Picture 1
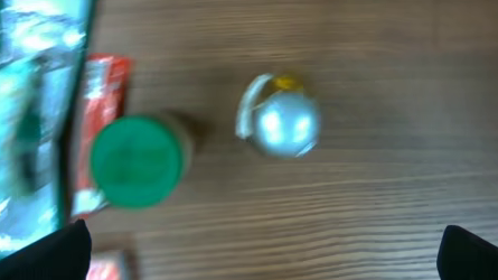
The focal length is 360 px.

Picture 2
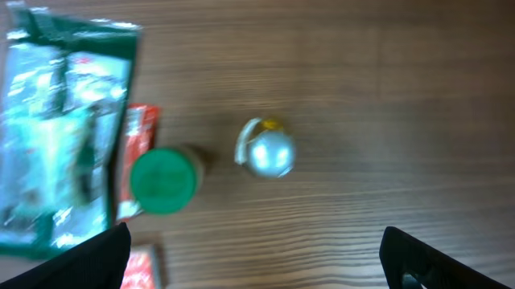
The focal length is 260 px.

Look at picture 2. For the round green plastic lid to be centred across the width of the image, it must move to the right.
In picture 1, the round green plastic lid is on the left.
